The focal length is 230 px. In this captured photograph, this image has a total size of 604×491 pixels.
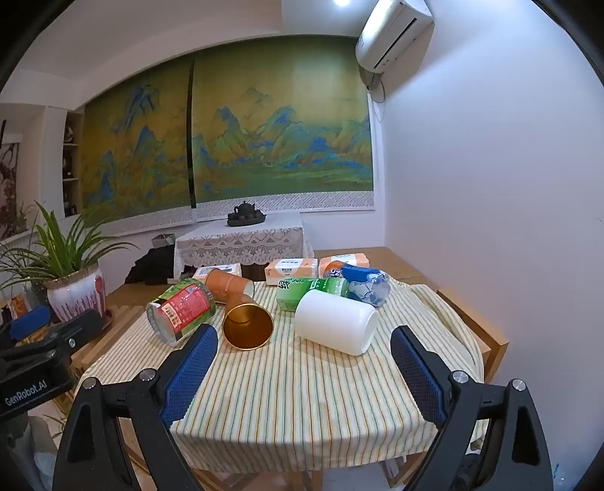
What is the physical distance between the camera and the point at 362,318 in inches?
10.72

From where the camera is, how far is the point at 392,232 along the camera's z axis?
173.7 cm

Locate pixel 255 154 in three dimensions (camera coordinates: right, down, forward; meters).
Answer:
(-0.372, -0.841, 1.665)

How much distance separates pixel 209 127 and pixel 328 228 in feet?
4.314

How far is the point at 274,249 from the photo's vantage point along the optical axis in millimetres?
1178

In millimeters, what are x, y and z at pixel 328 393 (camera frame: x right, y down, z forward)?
(29, 151, 236)

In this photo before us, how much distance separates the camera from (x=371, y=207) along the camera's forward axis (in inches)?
72.46

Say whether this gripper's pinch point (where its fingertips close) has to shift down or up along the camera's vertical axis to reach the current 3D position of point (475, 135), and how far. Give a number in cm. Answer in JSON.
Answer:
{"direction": "up", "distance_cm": 56.2}

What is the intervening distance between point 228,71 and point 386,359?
2189mm

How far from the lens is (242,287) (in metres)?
0.421

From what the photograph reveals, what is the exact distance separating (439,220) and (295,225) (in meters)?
0.787

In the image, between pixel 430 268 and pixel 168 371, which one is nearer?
pixel 168 371

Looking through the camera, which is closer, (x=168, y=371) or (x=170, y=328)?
(x=168, y=371)

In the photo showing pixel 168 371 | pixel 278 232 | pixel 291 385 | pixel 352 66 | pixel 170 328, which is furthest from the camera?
pixel 352 66

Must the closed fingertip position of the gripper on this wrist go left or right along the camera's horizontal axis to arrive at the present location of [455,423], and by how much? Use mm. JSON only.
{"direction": "right", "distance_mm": 43}

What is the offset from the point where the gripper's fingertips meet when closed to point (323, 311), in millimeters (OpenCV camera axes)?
(25, 28, 165)

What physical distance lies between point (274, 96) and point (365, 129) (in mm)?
782

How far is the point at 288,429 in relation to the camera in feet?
0.623

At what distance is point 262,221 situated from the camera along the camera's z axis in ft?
4.629

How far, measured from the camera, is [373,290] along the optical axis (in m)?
0.383

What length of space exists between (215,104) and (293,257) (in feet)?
4.799

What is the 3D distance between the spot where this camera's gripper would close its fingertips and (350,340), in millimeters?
165

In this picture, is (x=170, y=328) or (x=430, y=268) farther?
(x=430, y=268)

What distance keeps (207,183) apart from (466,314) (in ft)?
6.172

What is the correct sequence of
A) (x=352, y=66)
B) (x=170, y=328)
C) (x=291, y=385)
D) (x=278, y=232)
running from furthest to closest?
(x=352, y=66) > (x=278, y=232) > (x=170, y=328) > (x=291, y=385)

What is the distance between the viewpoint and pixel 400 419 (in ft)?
0.607

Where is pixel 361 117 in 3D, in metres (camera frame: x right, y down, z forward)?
(0.473, -1.170, 1.593)
